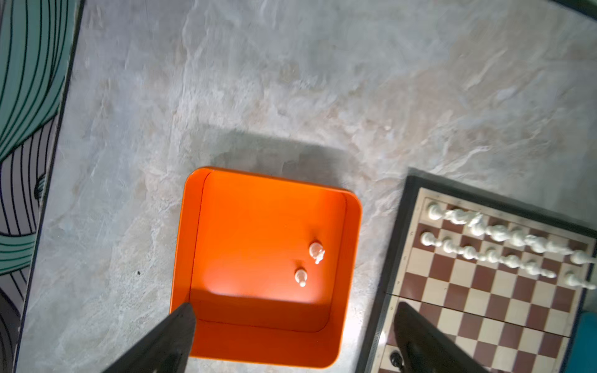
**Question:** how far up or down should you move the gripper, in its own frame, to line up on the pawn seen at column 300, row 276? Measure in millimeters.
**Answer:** down: 121mm

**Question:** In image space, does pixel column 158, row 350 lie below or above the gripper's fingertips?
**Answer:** below

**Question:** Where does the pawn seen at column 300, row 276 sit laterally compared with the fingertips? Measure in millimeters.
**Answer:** right: 10mm

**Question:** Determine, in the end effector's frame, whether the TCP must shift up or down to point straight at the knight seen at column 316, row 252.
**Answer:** down

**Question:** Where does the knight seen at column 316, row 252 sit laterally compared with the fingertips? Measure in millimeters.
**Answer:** right: 29mm

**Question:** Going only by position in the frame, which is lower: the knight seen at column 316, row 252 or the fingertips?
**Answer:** the fingertips

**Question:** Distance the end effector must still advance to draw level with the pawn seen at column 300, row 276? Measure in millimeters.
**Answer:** 132mm

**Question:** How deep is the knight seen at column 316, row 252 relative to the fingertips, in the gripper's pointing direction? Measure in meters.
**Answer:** 0.136m

